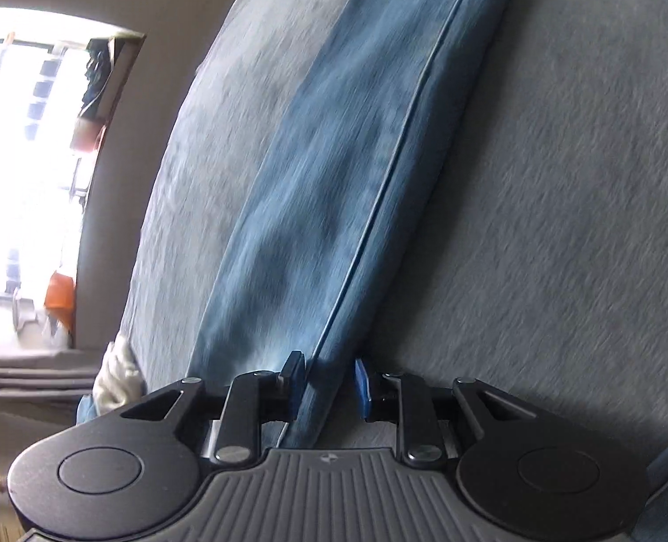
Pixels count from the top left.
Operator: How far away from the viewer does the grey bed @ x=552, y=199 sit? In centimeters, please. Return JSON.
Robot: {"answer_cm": 9.6}
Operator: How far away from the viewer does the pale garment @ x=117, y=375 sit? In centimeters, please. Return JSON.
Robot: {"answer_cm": 48.5}
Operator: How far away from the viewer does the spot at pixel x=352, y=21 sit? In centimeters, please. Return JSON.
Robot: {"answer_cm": 15.4}
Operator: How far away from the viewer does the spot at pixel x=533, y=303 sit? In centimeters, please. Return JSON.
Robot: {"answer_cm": 9.8}
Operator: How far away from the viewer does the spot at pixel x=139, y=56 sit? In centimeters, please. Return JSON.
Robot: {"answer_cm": 84.2}
